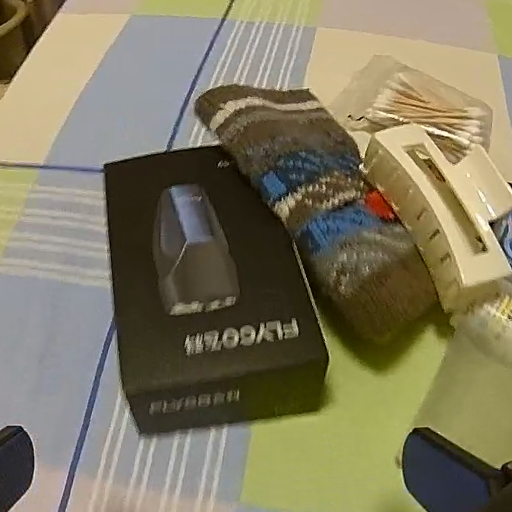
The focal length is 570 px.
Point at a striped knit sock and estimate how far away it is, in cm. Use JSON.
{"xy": [286, 143], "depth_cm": 25.0}
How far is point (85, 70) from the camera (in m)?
0.38
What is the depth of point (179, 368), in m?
0.21
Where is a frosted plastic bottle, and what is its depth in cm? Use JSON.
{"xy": [488, 396], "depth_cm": 24.5}
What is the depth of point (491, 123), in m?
0.34
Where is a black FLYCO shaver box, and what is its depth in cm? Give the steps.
Location: (218, 331)
Edge pixels: (114, 299), (302, 273)
Span in pixels = √((302 - 114)² + (299 - 273)²) = 190 px
Physical span ≈ 7.8 cm
Distance = focal length × physical span / span in pixels = 570 × 7.8 / 190 = 23.4 cm
